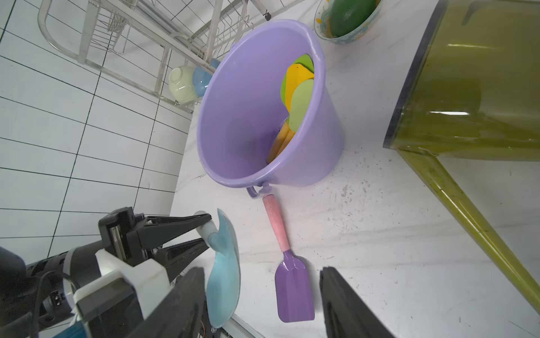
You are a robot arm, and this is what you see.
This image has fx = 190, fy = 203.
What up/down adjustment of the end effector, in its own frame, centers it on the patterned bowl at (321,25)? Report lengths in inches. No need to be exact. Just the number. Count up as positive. 6
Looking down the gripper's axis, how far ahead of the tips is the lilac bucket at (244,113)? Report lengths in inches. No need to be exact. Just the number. 12
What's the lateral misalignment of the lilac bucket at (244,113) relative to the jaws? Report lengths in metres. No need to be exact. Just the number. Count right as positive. -0.04
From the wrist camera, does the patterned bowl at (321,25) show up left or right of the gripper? right
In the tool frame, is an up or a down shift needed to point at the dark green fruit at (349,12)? up
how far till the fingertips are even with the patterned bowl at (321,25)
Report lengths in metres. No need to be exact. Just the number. 0.37
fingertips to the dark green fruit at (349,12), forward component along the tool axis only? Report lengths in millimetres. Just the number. 327
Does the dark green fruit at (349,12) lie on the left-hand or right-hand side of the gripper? right
